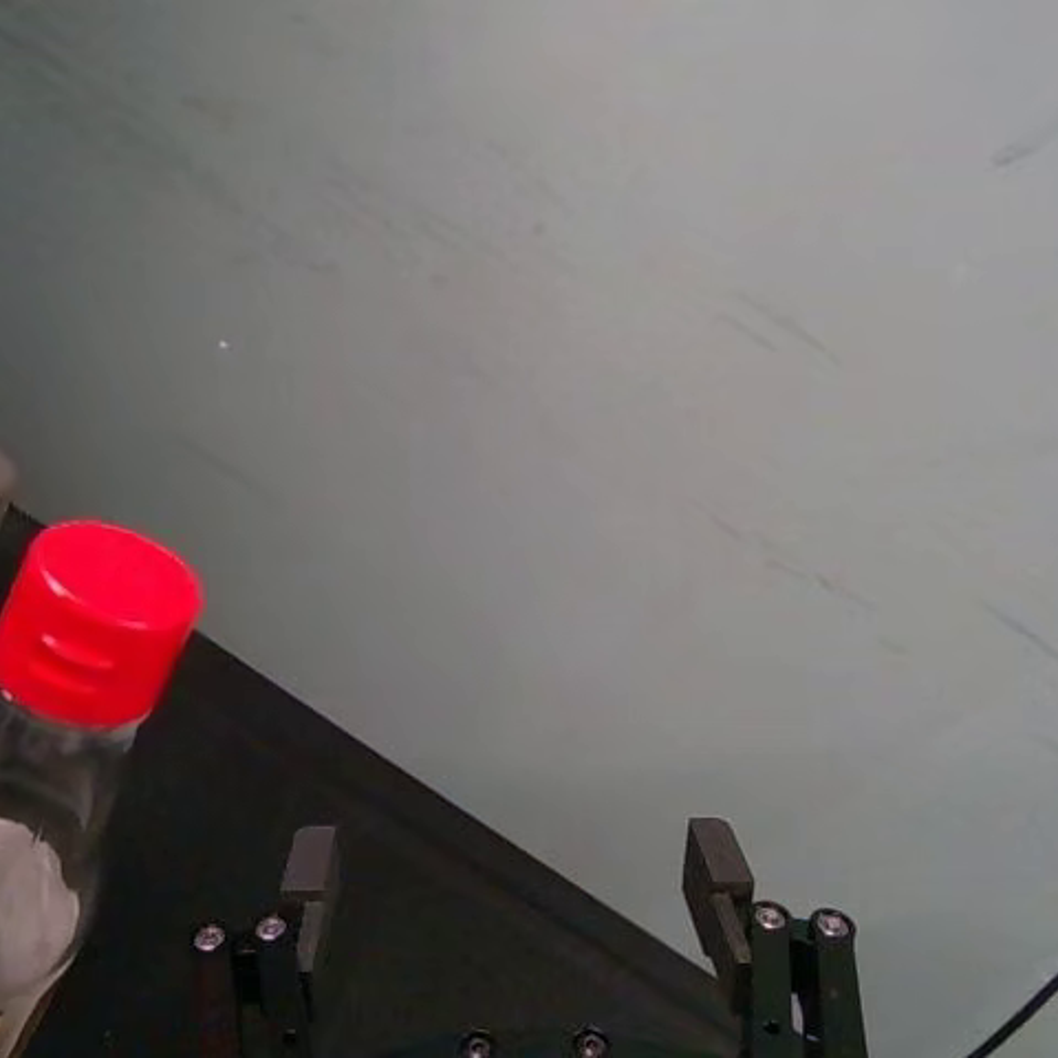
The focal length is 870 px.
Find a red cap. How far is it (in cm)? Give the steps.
Position in the image: (98, 616)
Opposite edges: (53, 718), (134, 534)
Apparent size = √((134 - 53)² + (718 - 534)²) = 201 px
Real size ≈ 3.3 cm
Depth = focal length × real size / apparent size = 870 × 3.3 / 201 = 14.3 cm
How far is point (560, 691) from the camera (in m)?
0.725
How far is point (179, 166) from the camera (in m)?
0.682
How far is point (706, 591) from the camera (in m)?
0.675
